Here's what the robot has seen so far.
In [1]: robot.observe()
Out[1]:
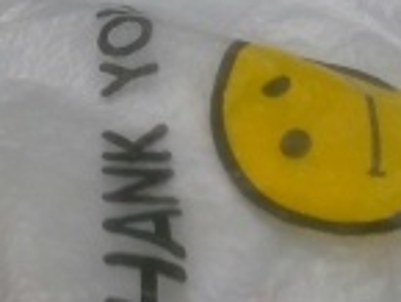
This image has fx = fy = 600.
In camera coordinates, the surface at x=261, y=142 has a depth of 9.1 inches.
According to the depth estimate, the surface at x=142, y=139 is 9.5 inches from the camera.
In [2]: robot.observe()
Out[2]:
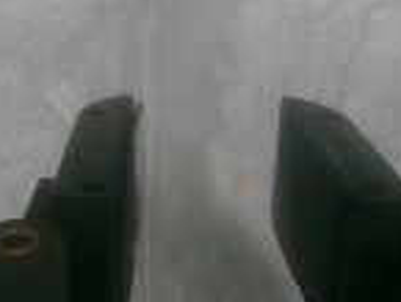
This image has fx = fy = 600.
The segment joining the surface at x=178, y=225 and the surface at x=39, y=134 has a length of 1.5 inches.
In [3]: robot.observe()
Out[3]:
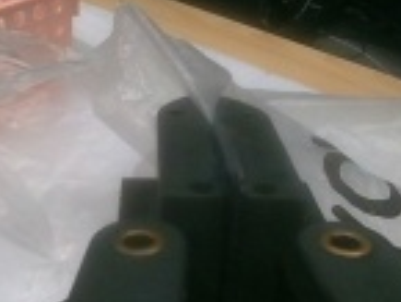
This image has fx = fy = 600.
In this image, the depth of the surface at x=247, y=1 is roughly 70.0 inches.
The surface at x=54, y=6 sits 14.6 inches from the camera.
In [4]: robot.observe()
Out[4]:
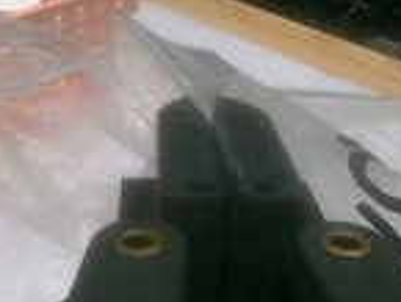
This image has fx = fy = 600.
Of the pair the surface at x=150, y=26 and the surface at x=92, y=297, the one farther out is the surface at x=150, y=26.
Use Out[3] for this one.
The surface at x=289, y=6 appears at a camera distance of 77.2 inches.
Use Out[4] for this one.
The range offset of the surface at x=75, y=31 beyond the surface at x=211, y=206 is 11.1 inches.
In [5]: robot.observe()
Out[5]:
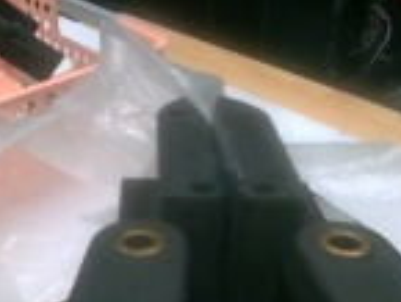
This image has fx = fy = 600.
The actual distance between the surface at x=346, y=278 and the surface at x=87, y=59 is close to 17.4 inches.
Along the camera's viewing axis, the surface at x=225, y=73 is 23.2 inches out.
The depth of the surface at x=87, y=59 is 19.1 inches.
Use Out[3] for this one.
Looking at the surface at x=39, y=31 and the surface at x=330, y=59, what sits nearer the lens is the surface at x=39, y=31.
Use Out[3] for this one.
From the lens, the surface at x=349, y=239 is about 2.9 inches away.
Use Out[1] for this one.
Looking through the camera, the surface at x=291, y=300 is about 7.1 inches away.
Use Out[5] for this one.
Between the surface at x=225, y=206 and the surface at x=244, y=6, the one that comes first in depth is the surface at x=225, y=206.
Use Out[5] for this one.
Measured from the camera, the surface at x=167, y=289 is 2.6 inches away.
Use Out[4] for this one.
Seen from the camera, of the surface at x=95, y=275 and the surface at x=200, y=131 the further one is the surface at x=200, y=131.
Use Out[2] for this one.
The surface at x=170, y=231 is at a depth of 4.7 inches.
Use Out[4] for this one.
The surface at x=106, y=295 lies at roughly 2.4 inches from the camera.
